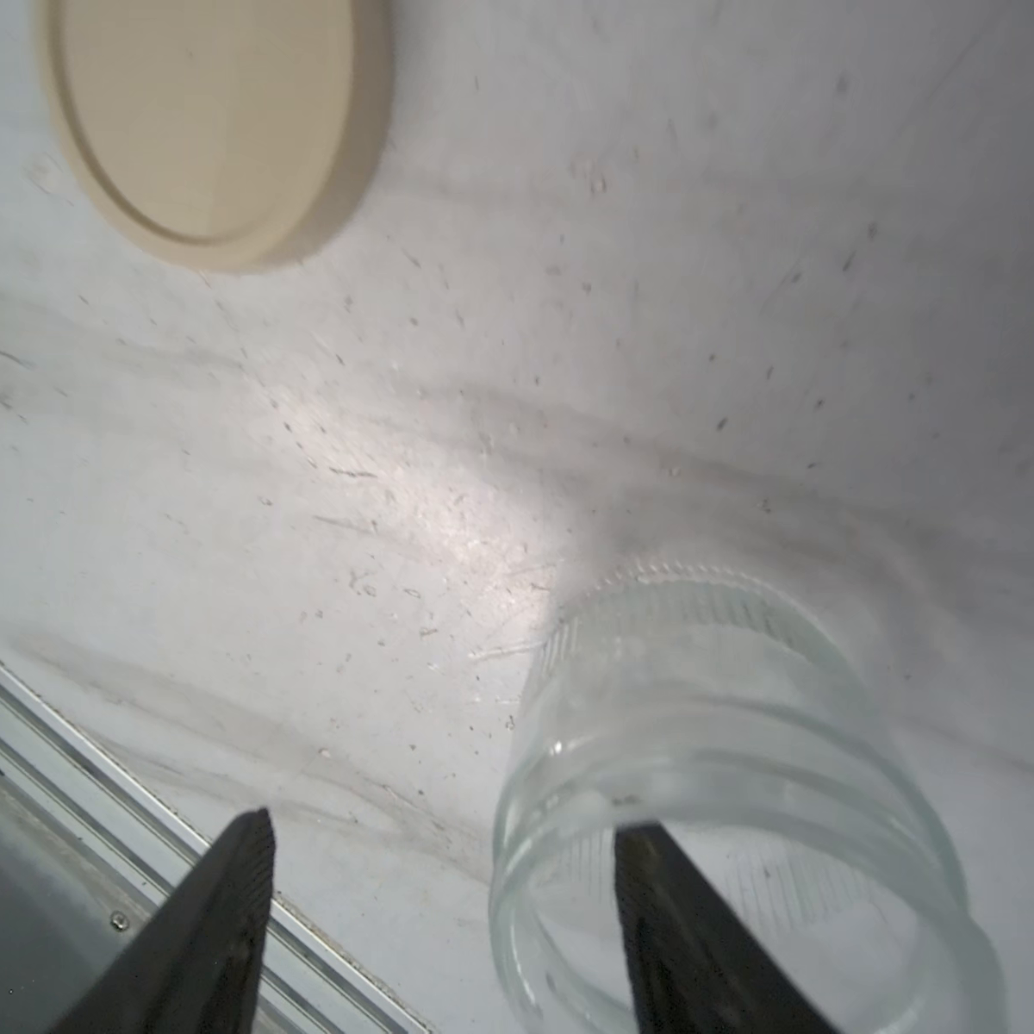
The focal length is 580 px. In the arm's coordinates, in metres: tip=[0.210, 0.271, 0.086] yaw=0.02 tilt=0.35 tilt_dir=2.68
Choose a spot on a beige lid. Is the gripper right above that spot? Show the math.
Beige lid: at (221, 105)
Going straight down, the gripper lands at: (522, 631)
Offset right in the picture ≈ -0.067 m
Offset up in the picture ≈ 0.118 m
Picture right, in the arm's axes = (cos(yaw), sin(yaw)) = (cos(0.02), sin(0.02)) = (1.000, 0.020)
Picture up, in the arm's axes = (-sin(yaw), cos(yaw)) = (-0.020, 1.000)
Move = offset right × picture right + offset up × picture up = -0.067 × (1.000, 0.020) + 0.118 × (-0.020, 1.000) = (-0.069, 0.117) m
New position = tip + move = (0.210, 0.271) + (-0.069, 0.117) = (0.141, 0.388) m
Distance to move = √((-0.069)² + 0.117²) = 0.136 m
Lined up (within 0.02 m)? 0.136 ≥ 0.02, so no
